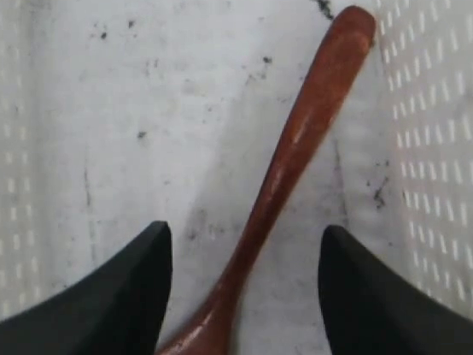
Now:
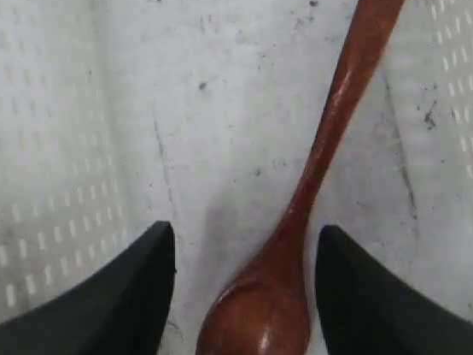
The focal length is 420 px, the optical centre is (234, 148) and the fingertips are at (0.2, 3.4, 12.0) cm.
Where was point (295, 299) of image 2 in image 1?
out of view
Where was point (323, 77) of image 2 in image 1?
[269, 139]
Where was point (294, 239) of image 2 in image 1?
[222, 317]
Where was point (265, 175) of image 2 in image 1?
[200, 240]
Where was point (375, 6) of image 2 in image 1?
[329, 69]
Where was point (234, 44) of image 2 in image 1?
[179, 94]
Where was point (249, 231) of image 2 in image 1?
[176, 300]
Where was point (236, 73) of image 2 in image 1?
[178, 125]
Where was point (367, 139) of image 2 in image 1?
[312, 213]
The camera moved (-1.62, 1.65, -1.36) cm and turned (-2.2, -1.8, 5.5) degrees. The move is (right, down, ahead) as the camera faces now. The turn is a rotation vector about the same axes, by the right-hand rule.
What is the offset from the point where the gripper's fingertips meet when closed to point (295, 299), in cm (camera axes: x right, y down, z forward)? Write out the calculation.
In image 1: out of view, so can't triangulate
Depth ≈ 14.6 cm
Right of the camera = (x − centre x) × depth ÷ focal length = (295 − 234) × 14.6 ÷ 420 = 2.1 cm
Down from the camera = (y − centre y) × depth ÷ focal length = (299 − 148) × 14.6 ÷ 420 = 5.2 cm
From the fingertips = (right, down, depth) − fingertips = (2.1, 5.2, 14.6) − (0.2, 3.4, 12.0) = (1.9, 1.8, 2.6) cm
Would the fingertips close on that exact spot? no
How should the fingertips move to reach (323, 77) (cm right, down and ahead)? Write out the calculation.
In image 1: (269, 139)
Lens distortion: small
Without the rotation = (269, 139) rotated by (2.2, 1.8, -5.5) degrees = (281, 119)
Disparity in x = 281 − 323 = -42 px
Pixels from centre = 281 − 234 = 47 px
Depth = (focal length × move right − pixels from centre × move ahead) ÷ disparity = (420 × (-1.62) − 47 × (-1.36)) ÷ (-42) = (-680.4 − (-63.92)) ÷ (-42) = -616.48 ÷ (-42) = 14.7 cm
Right of the camera = (x − centre x) × depth ÷ focal length = (323 − 234) × 14.7 ÷ 420 = 3.1 cm
Down from the camera = (y − centre y) × depth ÷ focal length = (77 − 148) × 14.7 ÷ 420 = -2.5 cm
From the fingertips = (right, down, depth) − fingertips = (3.1, -2.5, 14.7) − (0.2, 3.4, 12.0) = (2.9, -5.9, 2.7) cm
Would the fingertips close on that exact spot? no
